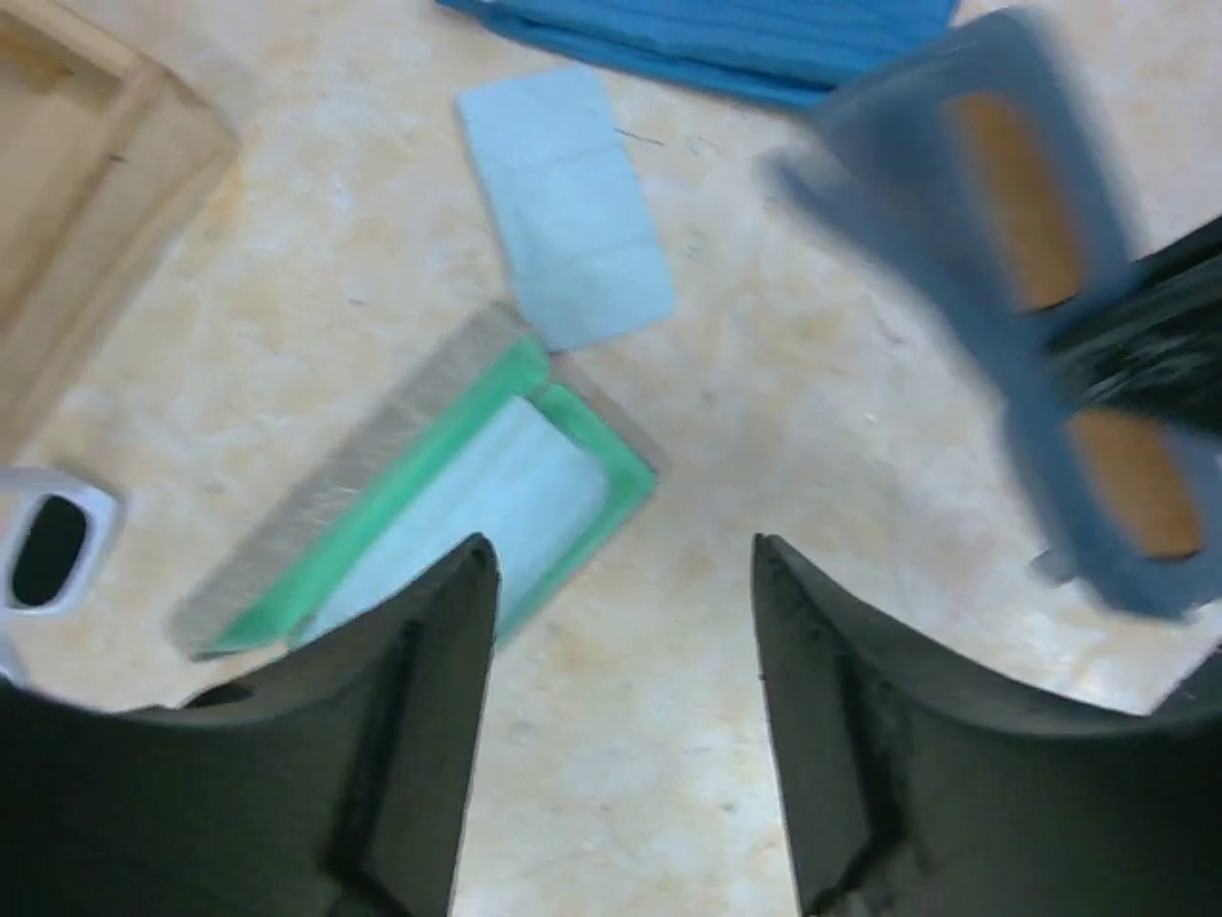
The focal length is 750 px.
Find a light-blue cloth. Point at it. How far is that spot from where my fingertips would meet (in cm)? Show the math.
Where the fingertips would meet: at (625, 555), depth ~ 14.9 cm
Light-blue cloth: at (579, 237), depth ~ 34.1 cm
Forward = object depth - fingertip depth = 34.1 - 14.9 = 19.2 cm
Right of the fingertips ~ -2.0 cm
Down from the fingertips ~ -12.1 cm
Straight-line distance = sqrt(forward**2 + right**2 + down**2) = sqrt(19.2**2 + (-2.0)**2 + (-12.1)**2) = 22.8 cm
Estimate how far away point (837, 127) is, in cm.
12.6
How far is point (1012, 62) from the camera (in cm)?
11.3
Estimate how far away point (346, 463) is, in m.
0.25
